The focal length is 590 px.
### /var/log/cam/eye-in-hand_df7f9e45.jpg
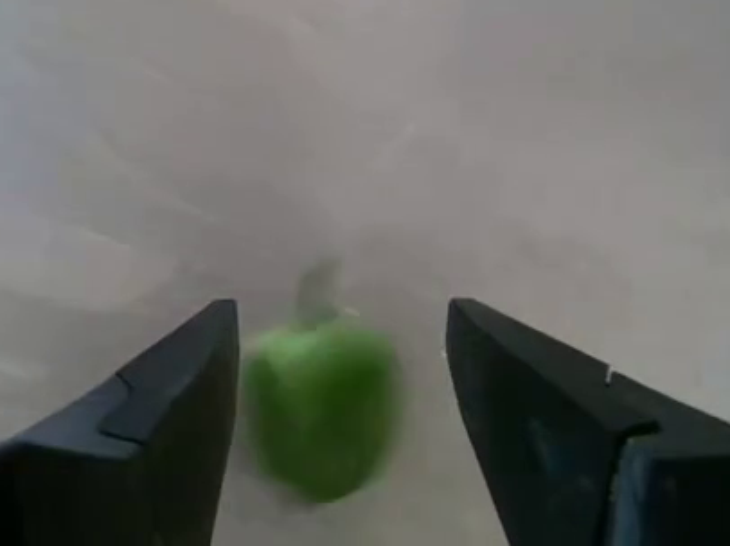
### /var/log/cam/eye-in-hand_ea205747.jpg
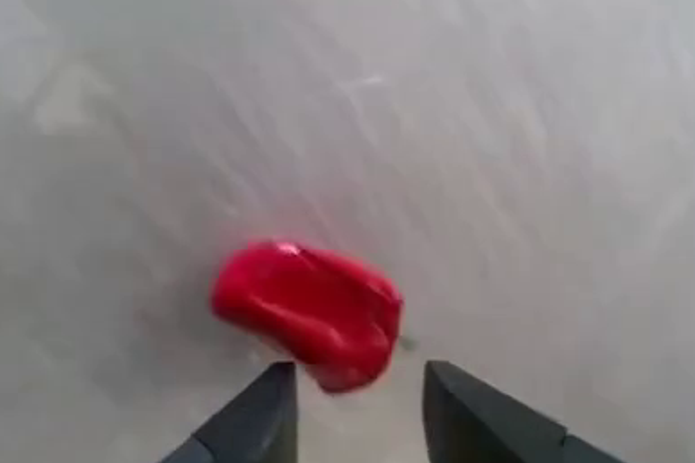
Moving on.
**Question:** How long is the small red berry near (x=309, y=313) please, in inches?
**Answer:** 1.4 inches

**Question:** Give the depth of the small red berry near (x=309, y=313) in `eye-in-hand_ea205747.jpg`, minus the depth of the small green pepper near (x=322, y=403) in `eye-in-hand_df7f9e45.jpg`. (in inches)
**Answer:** -1.0 inches

